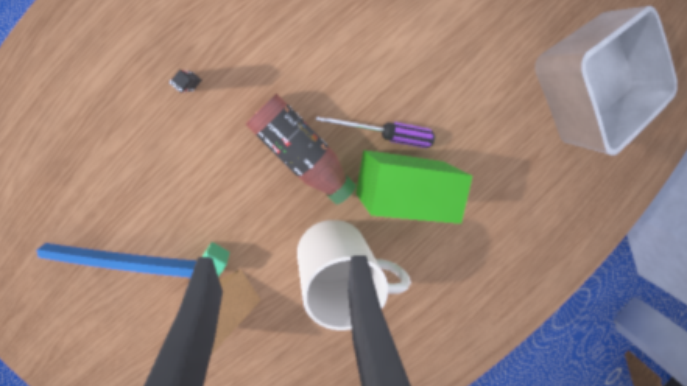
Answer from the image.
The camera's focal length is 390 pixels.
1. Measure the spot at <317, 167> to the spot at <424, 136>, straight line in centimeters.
12.3 cm
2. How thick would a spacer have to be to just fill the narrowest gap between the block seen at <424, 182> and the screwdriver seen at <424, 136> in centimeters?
1.3 cm
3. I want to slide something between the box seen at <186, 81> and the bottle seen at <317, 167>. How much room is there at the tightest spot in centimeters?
6.5 cm
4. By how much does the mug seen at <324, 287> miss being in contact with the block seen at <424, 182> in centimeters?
3.4 cm
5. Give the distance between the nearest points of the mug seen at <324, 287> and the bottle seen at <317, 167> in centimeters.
2.6 cm
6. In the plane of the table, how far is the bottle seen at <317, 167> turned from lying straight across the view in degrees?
47 deg
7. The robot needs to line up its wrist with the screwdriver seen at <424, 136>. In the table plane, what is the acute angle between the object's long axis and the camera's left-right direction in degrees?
11 deg
